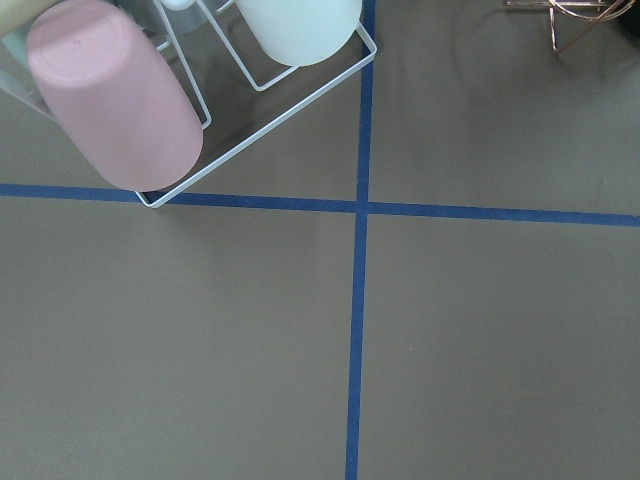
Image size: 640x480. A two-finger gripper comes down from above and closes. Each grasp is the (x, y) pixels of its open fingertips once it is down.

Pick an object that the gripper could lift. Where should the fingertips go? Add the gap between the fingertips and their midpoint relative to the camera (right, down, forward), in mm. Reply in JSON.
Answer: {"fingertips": [[257, 118], [276, 142]], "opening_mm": 26, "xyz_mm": [-44, -92, 380]}

